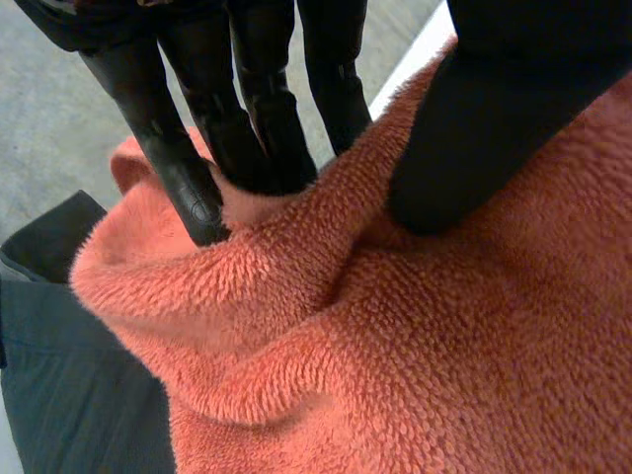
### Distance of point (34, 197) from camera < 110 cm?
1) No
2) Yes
2) Yes

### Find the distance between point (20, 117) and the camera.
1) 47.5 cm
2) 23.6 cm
1) 47.5 cm

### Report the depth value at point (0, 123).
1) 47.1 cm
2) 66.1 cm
1) 47.1 cm

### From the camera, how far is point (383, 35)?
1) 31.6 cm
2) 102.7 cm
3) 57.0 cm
3) 57.0 cm

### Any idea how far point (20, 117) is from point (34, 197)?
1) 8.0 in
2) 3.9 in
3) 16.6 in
2) 3.9 in

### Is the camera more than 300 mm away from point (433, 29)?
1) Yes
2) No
1) Yes

